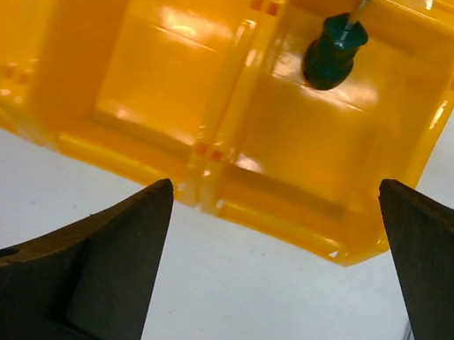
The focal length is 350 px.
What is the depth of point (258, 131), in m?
0.273
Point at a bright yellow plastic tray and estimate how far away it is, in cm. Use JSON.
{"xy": [152, 39], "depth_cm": 26.6}
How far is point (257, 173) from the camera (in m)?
0.278
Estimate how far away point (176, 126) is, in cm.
27.6
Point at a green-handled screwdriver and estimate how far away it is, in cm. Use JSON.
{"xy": [329, 58], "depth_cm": 22.6}
